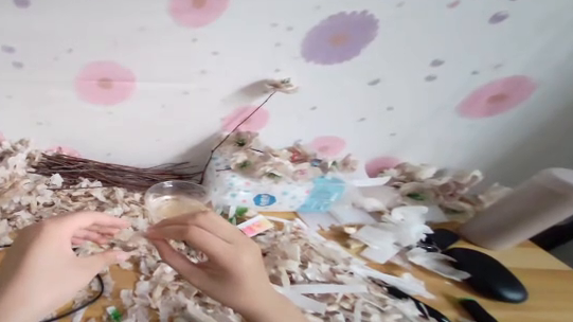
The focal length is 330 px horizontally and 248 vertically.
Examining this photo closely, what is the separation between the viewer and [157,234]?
10.45 inches

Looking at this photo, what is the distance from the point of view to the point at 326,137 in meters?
0.71

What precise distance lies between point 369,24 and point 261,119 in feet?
0.69

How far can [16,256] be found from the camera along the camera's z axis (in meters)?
0.17

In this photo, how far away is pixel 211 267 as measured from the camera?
0.881 ft

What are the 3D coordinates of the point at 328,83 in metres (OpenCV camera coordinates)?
(0.056, -0.158, 0.612)

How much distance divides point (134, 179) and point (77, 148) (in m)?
0.13

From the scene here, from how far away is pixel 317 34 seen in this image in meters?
0.53

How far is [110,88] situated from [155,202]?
253 mm

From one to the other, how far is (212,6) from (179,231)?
0.38 m

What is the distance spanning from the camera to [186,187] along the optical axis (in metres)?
0.61

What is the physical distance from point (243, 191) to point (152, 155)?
0.18m

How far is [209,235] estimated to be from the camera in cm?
26.3

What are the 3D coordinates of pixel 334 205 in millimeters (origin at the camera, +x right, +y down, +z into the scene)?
(71, 102, 691)

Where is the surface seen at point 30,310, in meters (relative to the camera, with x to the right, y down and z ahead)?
(-0.139, 0.124, 0.162)

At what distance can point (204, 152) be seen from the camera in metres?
0.63

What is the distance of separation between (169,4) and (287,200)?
0.42 meters

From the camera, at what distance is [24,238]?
0.18m
